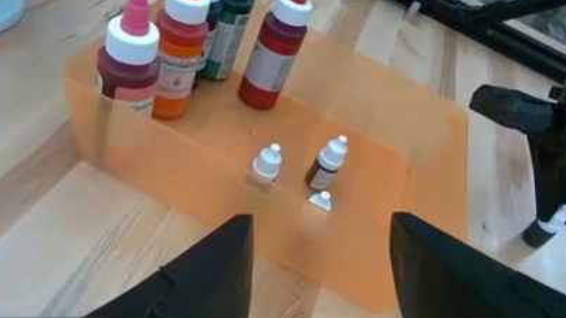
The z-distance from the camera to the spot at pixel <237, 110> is three hundred eighty-five millimetres.
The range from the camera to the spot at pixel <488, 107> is three hundred thirty-five millimetres.
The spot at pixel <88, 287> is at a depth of two hundred forty-two millimetres.
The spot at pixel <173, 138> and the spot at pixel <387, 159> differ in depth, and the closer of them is the spot at pixel <173, 138>.
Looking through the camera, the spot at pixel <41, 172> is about two hundred seventy-nine millimetres away.
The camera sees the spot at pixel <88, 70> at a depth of two hundred sixty millimetres.
